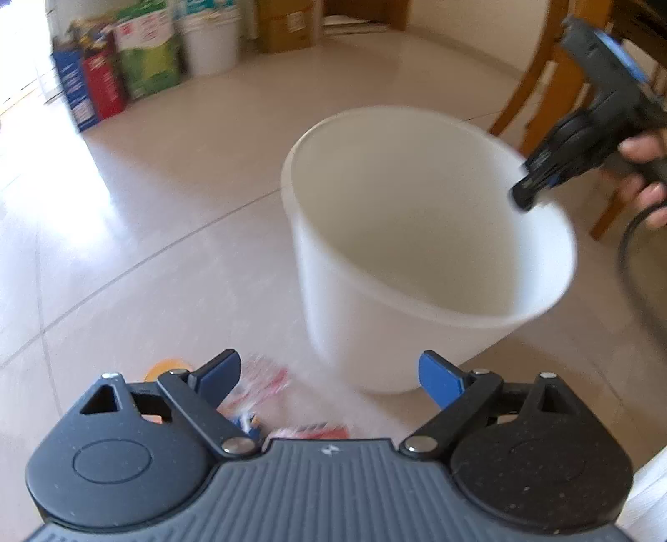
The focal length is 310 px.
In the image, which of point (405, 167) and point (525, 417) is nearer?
point (525, 417)

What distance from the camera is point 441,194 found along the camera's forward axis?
0.315 metres

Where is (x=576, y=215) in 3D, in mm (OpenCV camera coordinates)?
(653, -162, 627)

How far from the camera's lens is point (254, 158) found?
2.000 feet

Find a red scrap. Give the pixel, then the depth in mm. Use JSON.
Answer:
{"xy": [311, 432], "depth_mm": 336}

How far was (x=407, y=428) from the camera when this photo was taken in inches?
13.74

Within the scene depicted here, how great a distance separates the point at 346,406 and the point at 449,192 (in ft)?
0.909

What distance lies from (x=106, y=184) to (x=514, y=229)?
79.2 cm

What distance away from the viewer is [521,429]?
0.058 metres

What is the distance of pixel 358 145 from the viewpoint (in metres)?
0.279

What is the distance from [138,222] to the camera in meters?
0.496

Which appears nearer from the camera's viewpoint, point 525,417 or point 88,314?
point 525,417

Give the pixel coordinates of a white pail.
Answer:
(209, 42)

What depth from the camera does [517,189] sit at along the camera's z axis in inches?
9.95

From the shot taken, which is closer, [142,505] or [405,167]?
[142,505]

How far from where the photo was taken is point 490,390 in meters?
0.080

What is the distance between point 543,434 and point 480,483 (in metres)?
0.024

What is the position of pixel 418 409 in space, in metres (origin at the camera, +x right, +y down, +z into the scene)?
(0.110, 0.171, 0.363)

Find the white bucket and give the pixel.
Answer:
(354, 313)

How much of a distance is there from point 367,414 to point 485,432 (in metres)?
0.326
